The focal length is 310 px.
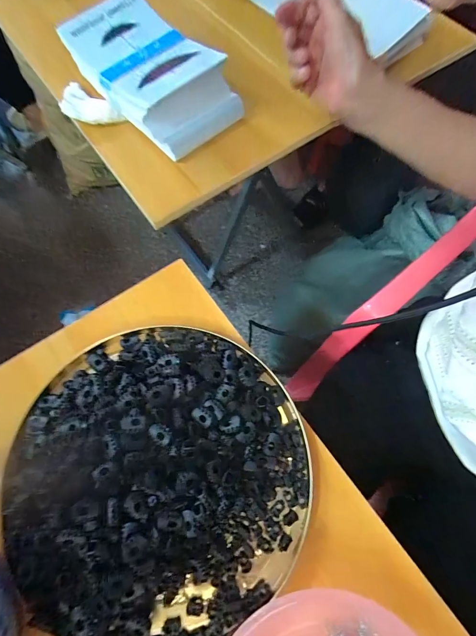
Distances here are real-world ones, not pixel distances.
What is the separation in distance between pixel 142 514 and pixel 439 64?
0.733 m

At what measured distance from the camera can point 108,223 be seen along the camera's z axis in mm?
1087

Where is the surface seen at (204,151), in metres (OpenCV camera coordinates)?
(-0.046, -0.221, 0.432)

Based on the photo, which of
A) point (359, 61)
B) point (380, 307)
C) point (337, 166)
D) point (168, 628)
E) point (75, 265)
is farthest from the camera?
point (75, 265)

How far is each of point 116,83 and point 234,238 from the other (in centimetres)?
67.0

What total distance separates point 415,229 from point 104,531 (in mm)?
568

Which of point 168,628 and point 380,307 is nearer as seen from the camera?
point 168,628

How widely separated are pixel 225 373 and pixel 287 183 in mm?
833

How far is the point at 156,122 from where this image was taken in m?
0.379

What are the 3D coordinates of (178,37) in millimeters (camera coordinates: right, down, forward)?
(-76, -349, 417)

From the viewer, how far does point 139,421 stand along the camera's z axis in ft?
0.874

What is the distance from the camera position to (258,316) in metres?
0.927

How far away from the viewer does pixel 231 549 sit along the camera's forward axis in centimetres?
26.4

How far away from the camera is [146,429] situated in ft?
0.873

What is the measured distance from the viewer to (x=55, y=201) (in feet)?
4.270

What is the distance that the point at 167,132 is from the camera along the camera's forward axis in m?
0.388

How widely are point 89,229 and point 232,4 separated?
0.764 meters

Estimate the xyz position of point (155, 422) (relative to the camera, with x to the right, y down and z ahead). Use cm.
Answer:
(-7.6, 9.6, 27.1)

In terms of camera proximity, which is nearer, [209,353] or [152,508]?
[152,508]

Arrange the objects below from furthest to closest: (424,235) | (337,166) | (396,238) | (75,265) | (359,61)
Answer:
(75,265) > (337,166) > (396,238) > (424,235) > (359,61)

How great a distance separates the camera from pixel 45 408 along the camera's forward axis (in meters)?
0.318

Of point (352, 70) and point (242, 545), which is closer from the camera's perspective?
point (242, 545)
